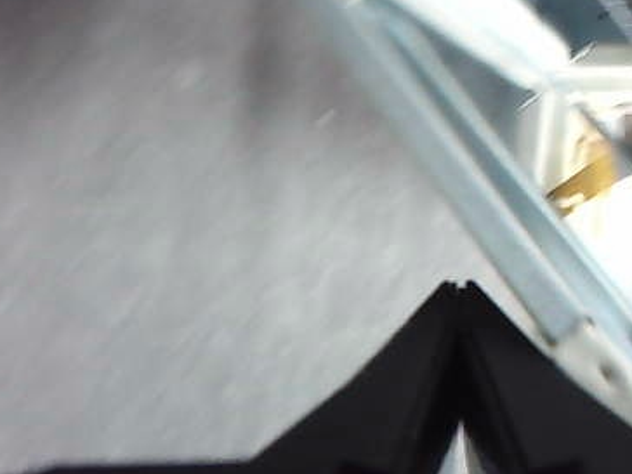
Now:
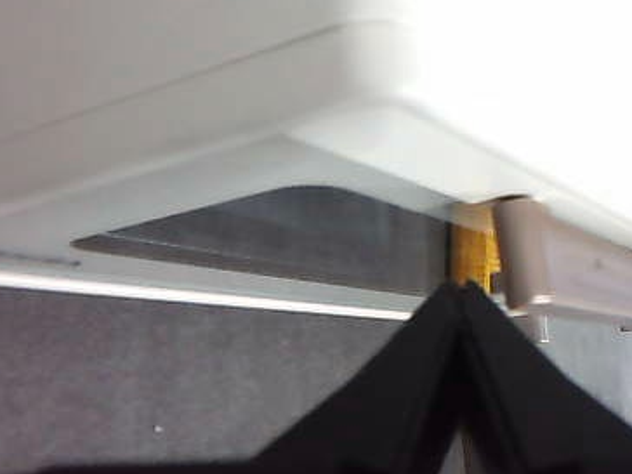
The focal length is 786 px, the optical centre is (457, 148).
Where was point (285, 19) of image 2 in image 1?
out of view
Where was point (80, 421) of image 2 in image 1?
[255, 90]
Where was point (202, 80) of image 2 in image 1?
out of view
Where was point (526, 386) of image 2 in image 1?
on the gripper
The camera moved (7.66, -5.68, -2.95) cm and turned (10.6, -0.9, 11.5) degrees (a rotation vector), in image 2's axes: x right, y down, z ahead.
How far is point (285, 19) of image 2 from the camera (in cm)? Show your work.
In image 1: out of view, so can't triangulate
Depth by eye ≈ 13.0 cm
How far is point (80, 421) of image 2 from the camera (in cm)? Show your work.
In image 1: (255, 90)
Lens distortion: small
Without the rotation = (255, 90) rotated by (-10.6, 0.9, -11.5) degrees = (274, 275)
Parallax in x = 274 − 80 = 194 px
Pixels from centre = 274 − 457 = -183 px
Depth = (focal length × move right − pixels from centre × move ahead) ÷ parallax = (786 × 7.66 − (-183) × (-2.95)) ÷ 194 = (6020.76 − 539.85) ÷ 194 = 5480.91 ÷ 194 = 28.3 cm
